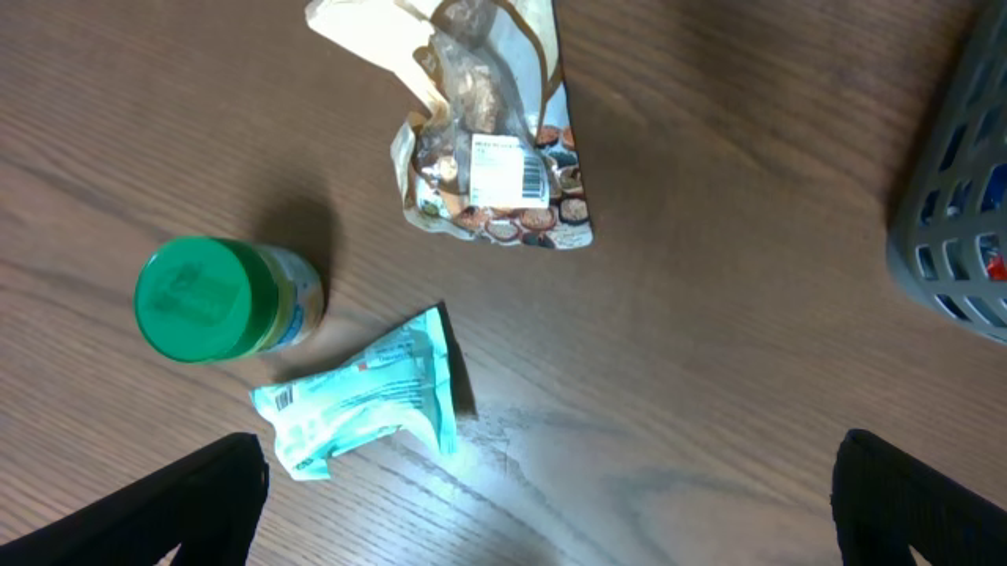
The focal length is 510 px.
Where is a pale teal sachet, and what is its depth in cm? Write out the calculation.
Position in the image: (348, 406)
Endpoints: (277, 456), (450, 376)
Span in pixels = sqrt((450 - 277)**2 + (456 - 376)**2) = 191 px
True span ~ 10.9 cm
Distance = focal length * true span / span in pixels = 510 * 10.9 / 191 = 29.1 cm
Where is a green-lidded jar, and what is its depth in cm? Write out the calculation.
Position in the image: (228, 299)
Endpoints: (228, 241), (228, 359)
Span in pixels = 359 - 241 = 118 px
True span ~ 6.0 cm
Distance = focal length * true span / span in pixels = 510 * 6.0 / 118 = 25.9 cm
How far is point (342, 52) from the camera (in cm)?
33.9
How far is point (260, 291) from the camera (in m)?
0.261
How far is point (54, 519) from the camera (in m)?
0.354
